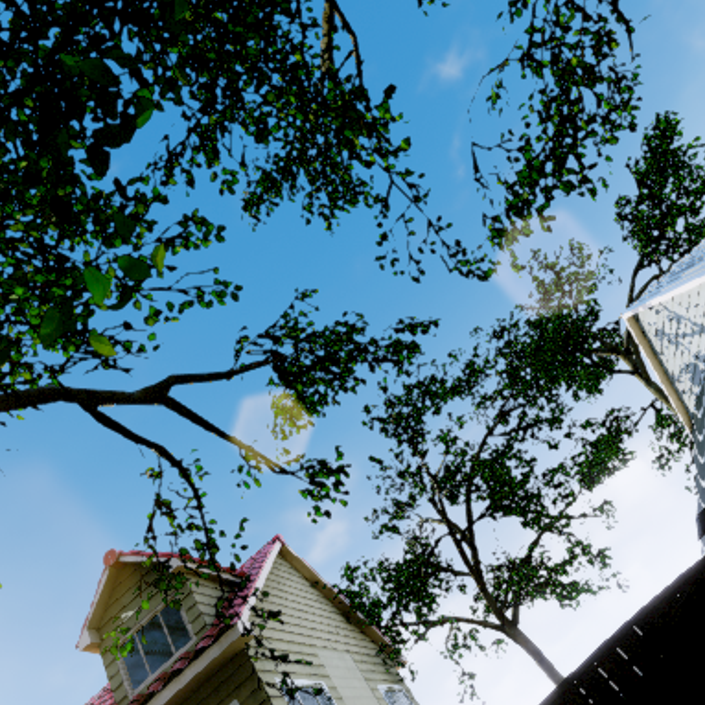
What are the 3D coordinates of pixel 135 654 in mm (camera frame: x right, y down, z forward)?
(-4070, 5721, 11393)

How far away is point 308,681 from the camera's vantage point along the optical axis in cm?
1154

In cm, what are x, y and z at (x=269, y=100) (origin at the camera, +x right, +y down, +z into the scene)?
(-127, -397, 943)

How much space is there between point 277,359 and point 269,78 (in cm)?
490

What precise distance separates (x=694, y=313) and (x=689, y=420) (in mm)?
6890

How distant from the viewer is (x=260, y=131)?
1065cm

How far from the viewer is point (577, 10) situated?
864 cm

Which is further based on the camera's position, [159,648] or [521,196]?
[159,648]

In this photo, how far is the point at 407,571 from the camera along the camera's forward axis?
20.7 metres

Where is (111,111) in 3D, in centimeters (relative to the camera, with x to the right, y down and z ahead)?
(-101, -102, 258)

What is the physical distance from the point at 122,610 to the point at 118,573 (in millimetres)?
769

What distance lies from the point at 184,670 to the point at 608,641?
8.34m

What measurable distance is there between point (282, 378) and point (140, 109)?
29.7ft

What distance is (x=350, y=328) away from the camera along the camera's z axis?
1101 centimetres

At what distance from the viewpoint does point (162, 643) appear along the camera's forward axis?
11.3 meters

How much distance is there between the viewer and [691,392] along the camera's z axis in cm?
1949

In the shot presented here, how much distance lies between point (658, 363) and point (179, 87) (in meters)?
18.2

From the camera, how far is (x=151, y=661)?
440 inches

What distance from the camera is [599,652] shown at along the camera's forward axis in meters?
4.23
